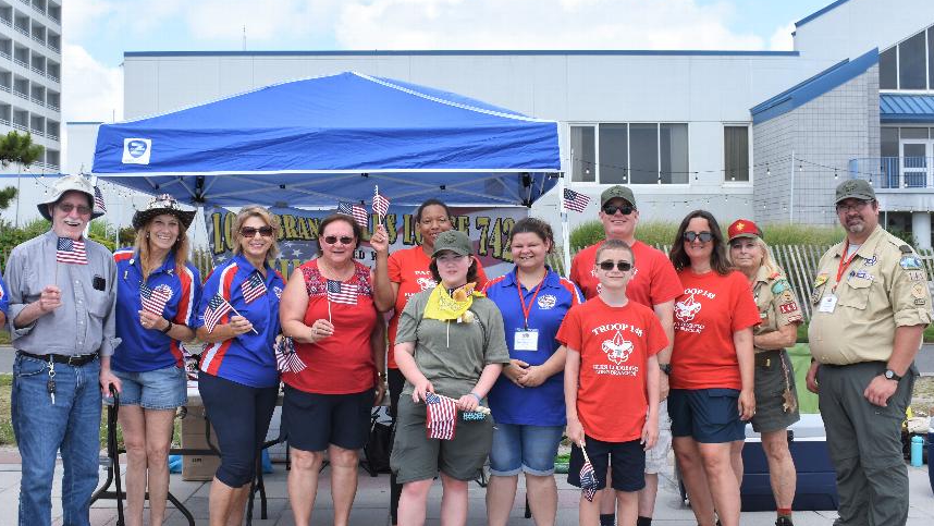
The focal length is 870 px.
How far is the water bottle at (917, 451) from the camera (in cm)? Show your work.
Endpoints: (917, 435), (917, 467)
True size ≈ 26.6 cm
Apparent size = 467 - 435 = 32 px
Distance = focal length · true size / apparent size = 870 · 26.6 / 32 = 723.2 cm
